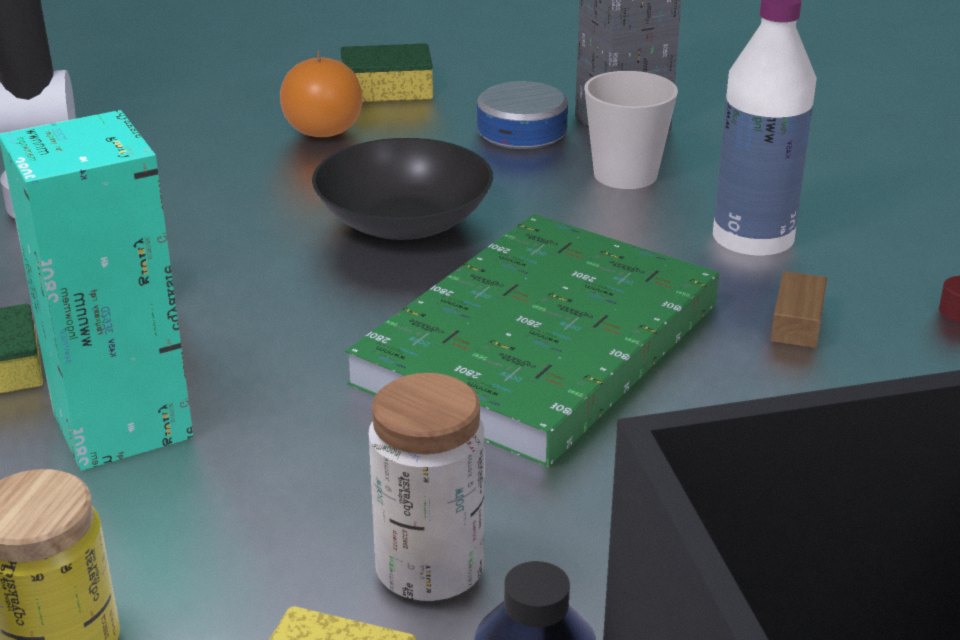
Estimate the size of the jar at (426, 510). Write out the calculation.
Physical size ~ 12.9 cm
Edge pixels: (426, 373), (426, 600)
Size in the image = 600 - 373 = 227 px
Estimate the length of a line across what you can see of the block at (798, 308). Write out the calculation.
Physical size ~ 3.3 cm
Edge pixels: (776, 305), (821, 312)
Size in the image = sqrt((821 - 776)**2 + (312 - 305)**2) = 46 px
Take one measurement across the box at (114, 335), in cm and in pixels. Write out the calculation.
Physical size ~ 21.8 cm
Edge pixels: (72, 120), (137, 453)
Size in the image = sqrt((137 - 72)**2 + (453 - 120)**2) = 339 px
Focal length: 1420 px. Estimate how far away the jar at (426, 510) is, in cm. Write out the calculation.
Distance = focal length * physical size / size in the image = 1420 * 12.9 / 227 = 80.7 cm
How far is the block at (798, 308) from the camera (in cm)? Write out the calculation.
Distance = focal length * physical size / size in the image = 1420 * 3.3 / 46 = 101.9 cm
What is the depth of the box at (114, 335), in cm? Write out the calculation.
Distance = focal length * physical size / size in the image = 1420 * 21.8 / 339 = 91.3 cm
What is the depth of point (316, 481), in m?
0.903
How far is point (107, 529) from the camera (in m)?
0.864
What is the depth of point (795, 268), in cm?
113.0
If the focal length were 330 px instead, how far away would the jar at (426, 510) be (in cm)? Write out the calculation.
Distance = focal length * physical size / size in the image = 330 * 12.9 / 227 = 18.8 cm
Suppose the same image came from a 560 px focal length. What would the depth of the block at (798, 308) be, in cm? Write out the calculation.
Distance = focal length * physical size / size in the image = 560 * 3.3 / 46 = 40.2 cm
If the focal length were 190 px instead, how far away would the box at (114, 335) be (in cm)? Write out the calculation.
Distance = focal length * physical size / size in the image = 190 * 21.8 / 339 = 12.2 cm
